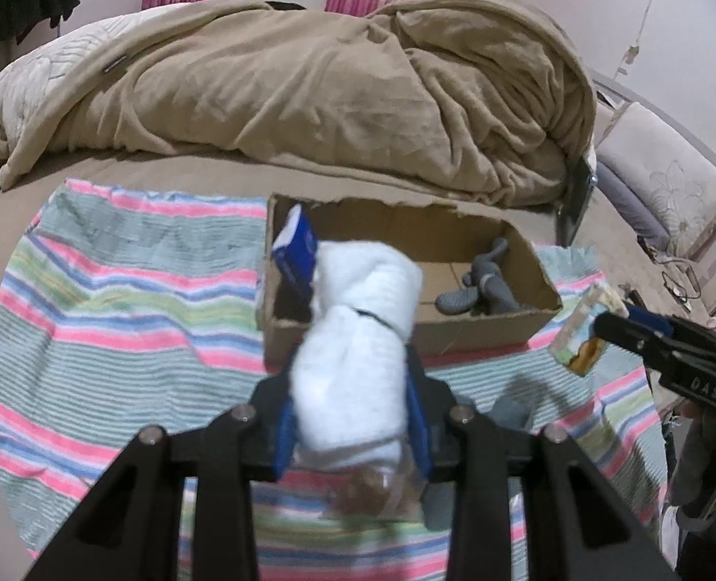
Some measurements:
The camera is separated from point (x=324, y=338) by 9.8 centimetres.
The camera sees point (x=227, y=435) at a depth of 6.8 centimetres.
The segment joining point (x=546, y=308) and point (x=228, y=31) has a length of 66.0 centimetres.
